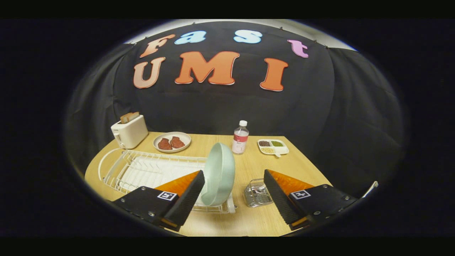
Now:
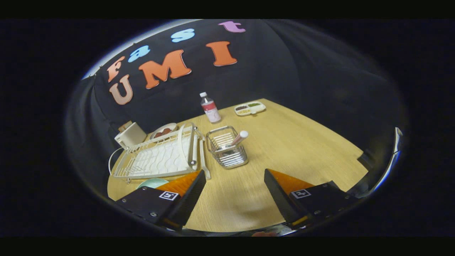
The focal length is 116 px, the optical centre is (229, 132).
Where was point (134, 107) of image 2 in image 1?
[149, 96]
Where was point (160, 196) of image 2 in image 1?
on the gripper
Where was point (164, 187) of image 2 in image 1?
on the gripper
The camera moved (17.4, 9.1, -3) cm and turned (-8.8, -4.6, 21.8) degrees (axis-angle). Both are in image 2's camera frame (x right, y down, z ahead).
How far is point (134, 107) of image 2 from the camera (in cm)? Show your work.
Same point in image 1: (149, 96)
Lens distortion: too large to triangulate
Estimated depth ≈ 69.5 cm
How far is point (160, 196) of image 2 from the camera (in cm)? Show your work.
Same point in image 1: it moves with the camera, so can't triangulate
Estimated depth ≈ 6.9 cm
